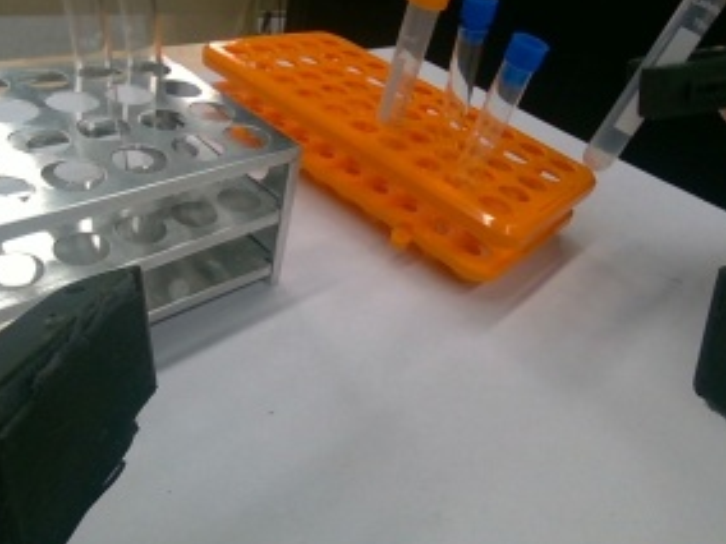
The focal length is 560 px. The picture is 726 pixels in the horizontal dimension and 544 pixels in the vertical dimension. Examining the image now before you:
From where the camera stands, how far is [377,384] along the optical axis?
0.237 metres

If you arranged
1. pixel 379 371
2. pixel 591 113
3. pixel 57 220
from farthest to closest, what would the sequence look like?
pixel 591 113 → pixel 379 371 → pixel 57 220

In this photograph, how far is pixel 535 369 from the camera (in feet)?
0.875

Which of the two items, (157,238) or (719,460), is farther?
(719,460)

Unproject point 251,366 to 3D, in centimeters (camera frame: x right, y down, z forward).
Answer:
(-4.6, 3.9, 22.9)

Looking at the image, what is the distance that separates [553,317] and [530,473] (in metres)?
0.106

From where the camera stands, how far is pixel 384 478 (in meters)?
0.203

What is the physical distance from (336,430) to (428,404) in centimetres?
4.3

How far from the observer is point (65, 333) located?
0.069 m

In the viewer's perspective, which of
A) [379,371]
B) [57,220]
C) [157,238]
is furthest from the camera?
[379,371]

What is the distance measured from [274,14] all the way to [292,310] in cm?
177.6

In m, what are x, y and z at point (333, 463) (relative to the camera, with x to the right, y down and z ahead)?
(-0.011, 0.070, 0.203)

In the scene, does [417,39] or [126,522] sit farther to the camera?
[417,39]

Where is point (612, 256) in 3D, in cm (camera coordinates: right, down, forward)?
(16.6, -1.0, 36.8)

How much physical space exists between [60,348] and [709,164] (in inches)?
44.63

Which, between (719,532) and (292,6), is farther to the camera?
(292,6)

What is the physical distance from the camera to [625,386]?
270 mm

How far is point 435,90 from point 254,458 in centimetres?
29.0

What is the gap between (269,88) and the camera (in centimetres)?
33.5

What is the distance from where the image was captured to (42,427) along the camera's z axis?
62 mm

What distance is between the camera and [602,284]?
1.108 ft

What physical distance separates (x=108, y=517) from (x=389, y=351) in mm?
130

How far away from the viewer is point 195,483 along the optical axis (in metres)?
0.185
